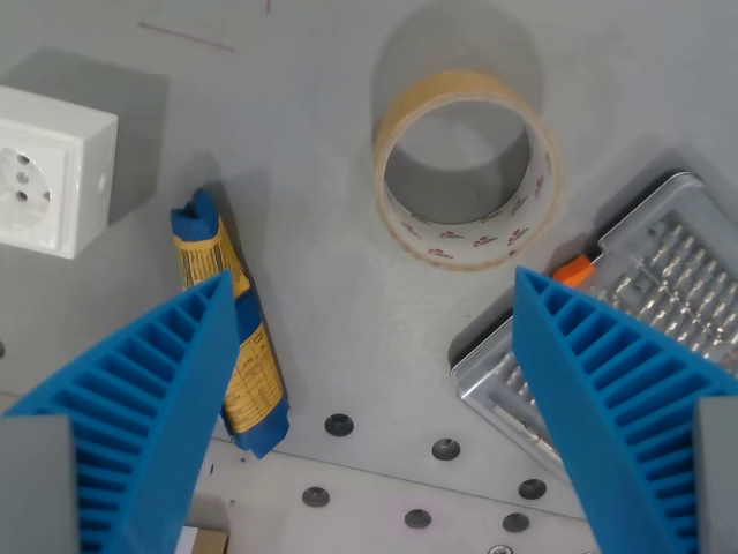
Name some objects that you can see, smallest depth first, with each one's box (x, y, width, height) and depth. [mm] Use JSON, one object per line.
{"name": "white power socket", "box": [0, 87, 118, 172], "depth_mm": 307}
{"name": "tape roll", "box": [375, 70, 189, 201], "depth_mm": 338}
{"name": "drill bit set case", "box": [451, 173, 287, 306], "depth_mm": 362}
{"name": "blue and yellow package", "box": [171, 189, 118, 269], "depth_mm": 385}

